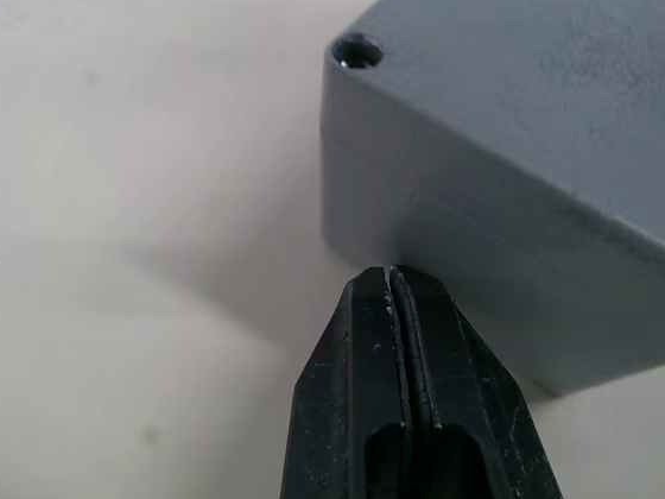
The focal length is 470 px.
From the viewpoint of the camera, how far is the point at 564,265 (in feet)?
0.23

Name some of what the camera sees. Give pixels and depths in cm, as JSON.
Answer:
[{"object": "lid", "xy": [532, 90], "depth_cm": 7.0}]

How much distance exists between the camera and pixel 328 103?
7.5cm

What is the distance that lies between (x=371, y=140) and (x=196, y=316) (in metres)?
0.06

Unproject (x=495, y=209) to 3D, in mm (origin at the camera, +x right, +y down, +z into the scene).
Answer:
(25, -6, 69)

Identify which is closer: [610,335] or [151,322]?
[610,335]

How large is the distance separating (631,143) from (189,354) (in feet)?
0.31

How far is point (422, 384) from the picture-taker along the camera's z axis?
62 millimetres

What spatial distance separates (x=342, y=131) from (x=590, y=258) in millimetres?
42

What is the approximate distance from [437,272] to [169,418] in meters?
0.06

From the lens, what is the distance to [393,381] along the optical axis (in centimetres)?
6.2

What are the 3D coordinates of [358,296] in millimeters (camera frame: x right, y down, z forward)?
(4, 8, 77)

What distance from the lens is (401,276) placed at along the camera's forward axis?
8.6 centimetres

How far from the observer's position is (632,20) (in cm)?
7.9

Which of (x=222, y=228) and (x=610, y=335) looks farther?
(x=222, y=228)

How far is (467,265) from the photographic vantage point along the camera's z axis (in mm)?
80

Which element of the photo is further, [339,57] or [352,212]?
[352,212]

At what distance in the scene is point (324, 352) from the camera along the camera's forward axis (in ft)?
0.23
